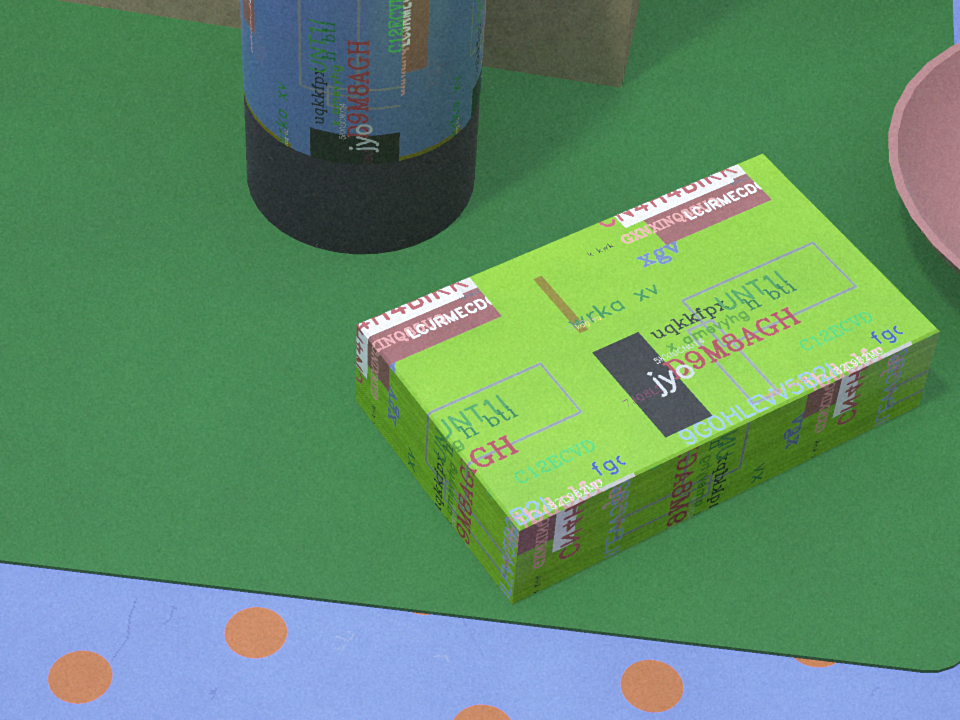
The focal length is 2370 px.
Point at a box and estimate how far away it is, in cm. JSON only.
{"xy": [639, 372], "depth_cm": 68.8}
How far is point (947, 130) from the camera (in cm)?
79.2
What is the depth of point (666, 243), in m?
0.724
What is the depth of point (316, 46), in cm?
70.2
